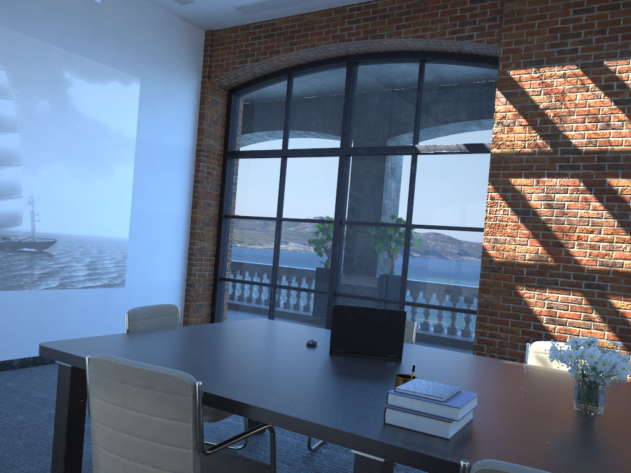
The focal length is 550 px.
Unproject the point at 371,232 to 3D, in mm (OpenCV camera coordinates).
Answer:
(628, -290, 6145)

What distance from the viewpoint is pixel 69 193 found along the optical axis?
5.51m

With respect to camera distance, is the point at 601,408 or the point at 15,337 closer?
the point at 601,408

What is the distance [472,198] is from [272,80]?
2.99 m

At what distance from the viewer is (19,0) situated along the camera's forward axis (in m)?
4.94

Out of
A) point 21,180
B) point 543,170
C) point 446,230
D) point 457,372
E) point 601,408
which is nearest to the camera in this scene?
point 601,408

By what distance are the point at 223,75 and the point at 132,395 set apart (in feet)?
18.3

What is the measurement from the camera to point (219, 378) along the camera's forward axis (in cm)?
226

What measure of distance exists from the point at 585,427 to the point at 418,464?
2.59 ft

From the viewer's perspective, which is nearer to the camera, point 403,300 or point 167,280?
point 403,300

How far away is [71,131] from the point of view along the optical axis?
17.9ft

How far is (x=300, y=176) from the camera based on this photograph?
6669 mm

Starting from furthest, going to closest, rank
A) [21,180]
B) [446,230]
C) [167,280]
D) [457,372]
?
[167,280], [446,230], [21,180], [457,372]

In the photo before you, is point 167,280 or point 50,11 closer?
point 50,11

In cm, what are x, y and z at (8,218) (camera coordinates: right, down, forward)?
(-282, -36, 501)

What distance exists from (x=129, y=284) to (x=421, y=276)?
328 centimetres

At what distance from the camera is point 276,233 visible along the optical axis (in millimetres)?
6787

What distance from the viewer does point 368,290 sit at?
20.2 ft

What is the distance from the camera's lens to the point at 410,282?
5883 millimetres

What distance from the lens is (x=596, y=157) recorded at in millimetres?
4535

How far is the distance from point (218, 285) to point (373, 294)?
7.35ft

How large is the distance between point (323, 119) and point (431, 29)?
166 centimetres

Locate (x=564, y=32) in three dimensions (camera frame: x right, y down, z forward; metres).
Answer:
(2.14, -1.94, 4.69)
